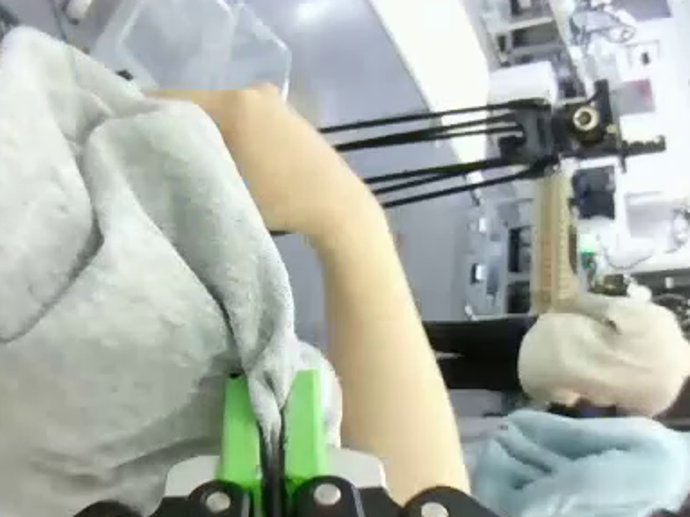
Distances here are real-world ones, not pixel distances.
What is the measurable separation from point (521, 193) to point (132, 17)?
4.71 meters

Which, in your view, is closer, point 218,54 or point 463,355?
point 218,54

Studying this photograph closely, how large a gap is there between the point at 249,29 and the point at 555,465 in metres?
1.81

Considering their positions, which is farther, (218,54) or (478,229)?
(478,229)

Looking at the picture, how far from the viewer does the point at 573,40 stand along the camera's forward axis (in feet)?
22.97

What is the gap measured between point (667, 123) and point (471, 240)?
13.107ft

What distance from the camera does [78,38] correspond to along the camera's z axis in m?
1.77

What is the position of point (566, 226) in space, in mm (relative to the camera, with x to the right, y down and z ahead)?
(1751, -250, 4977)

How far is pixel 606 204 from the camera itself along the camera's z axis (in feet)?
22.26

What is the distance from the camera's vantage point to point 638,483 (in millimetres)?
1489

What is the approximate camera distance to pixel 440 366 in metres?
2.85

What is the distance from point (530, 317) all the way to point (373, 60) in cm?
166.0

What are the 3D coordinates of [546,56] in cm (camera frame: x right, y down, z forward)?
(232.1, -228.2, 700.6)

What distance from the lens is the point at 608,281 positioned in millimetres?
5976

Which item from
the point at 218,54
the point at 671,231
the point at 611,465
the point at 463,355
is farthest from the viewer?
the point at 671,231

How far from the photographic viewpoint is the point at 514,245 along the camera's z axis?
5.67 metres

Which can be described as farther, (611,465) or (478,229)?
(478,229)

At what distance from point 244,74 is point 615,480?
185.7cm

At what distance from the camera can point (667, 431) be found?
1569 millimetres

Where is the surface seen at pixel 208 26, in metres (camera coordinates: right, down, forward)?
(-0.481, -0.827, 2.194)

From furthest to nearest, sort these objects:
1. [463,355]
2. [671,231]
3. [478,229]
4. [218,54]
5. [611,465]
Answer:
[671,231]
[478,229]
[463,355]
[218,54]
[611,465]

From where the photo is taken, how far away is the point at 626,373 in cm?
250.0

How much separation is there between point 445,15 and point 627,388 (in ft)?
5.36
